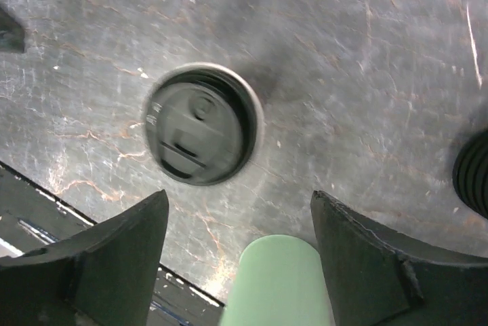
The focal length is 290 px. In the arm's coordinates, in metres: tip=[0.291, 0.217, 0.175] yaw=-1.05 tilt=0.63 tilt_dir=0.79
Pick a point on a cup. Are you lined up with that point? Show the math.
Cup: at (202, 129)
Spot straight below the gripper: (271, 136)
Error right in the image ≈ -0.037 m
Error up in the image ≈ 0.024 m
Image right, in the arm's axes = (cos(yaw), sin(yaw)) = (cos(-1.05), sin(-1.05)) = (0.498, -0.867)
Image up, in the arm's axes = (-sin(yaw), cos(yaw)) = (0.867, 0.498)
Move = error right * image right + error up * image up = -0.037 * (0.498, -0.867) + 0.024 * (0.867, 0.498) = (0.002, 0.044) m
Target = tip + move = (0.291, 0.217) + (0.002, 0.044) = (0.293, 0.261) m
Length of the move = sqrt(0.002^2 + 0.044^2) = 0.044 m
Lined up (within 0.02 m)? 0.044 >= 0.02, so no
